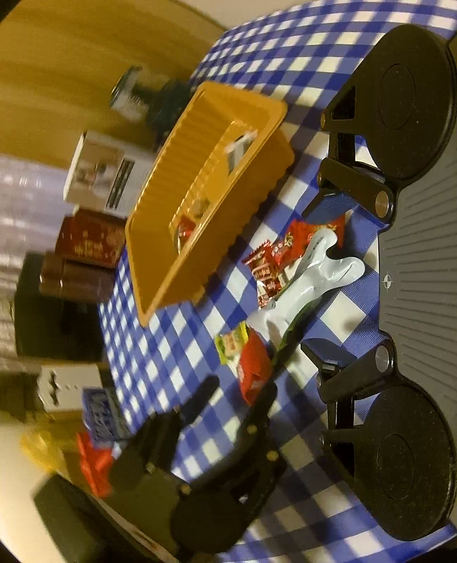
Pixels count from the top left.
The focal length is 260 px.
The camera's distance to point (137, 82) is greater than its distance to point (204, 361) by 0.071 meters.
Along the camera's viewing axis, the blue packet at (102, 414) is 0.762 meters out.
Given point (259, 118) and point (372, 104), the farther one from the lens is point (259, 118).
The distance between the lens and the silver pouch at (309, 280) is 0.181 meters.
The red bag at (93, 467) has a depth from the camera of 0.796 meters.
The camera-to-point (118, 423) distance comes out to 0.771 meters.
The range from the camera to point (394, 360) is 0.053 meters.
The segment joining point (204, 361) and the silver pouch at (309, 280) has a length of 0.175 meters.
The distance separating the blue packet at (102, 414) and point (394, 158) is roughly 1.032 meters.
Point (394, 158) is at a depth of 0.049 meters.
